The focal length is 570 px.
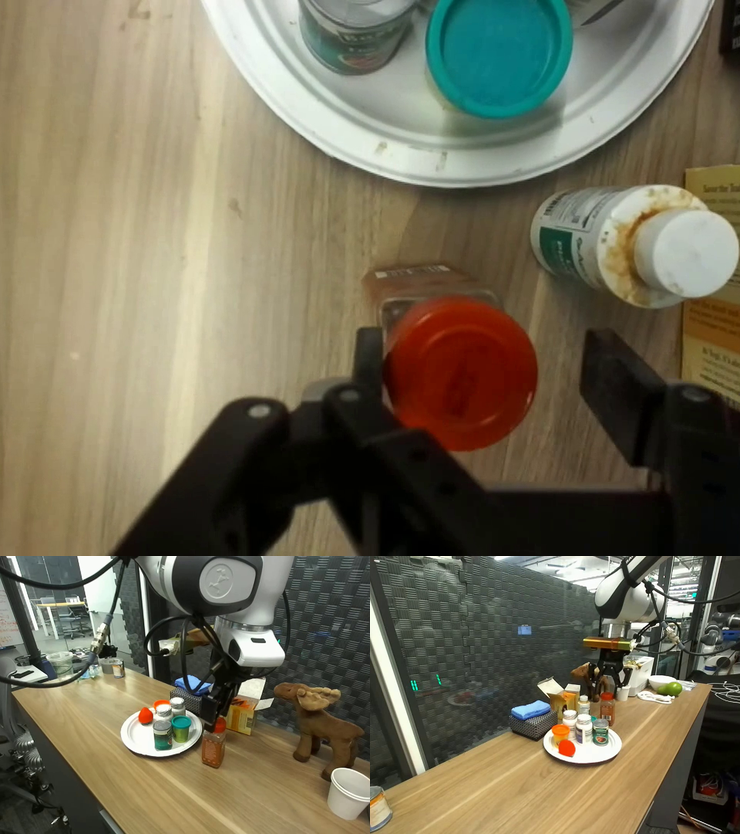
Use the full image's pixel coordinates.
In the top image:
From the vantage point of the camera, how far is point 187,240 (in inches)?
10.14

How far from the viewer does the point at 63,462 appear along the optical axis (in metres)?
0.272

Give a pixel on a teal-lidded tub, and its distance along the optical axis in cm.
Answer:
[499,53], 19.8 cm

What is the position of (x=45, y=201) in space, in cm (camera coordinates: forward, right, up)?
(25.4, -14.3, 3.4)

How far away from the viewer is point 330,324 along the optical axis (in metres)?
0.264

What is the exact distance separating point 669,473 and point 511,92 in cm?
14.6

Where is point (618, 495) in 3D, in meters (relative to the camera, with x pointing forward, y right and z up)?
(0.094, 0.042, -0.036)

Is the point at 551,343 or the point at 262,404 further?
the point at 551,343

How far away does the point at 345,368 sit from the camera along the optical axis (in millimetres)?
267

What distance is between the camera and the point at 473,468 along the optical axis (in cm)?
27.5

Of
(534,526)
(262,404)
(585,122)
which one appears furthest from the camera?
(585,122)

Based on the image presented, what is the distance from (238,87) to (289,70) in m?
0.031

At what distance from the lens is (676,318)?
10.40 inches

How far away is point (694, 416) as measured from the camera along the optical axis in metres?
0.112

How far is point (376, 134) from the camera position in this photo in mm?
233

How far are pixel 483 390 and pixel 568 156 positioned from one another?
5.09 inches

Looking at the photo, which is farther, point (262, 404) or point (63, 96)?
point (63, 96)

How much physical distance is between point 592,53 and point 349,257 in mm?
137
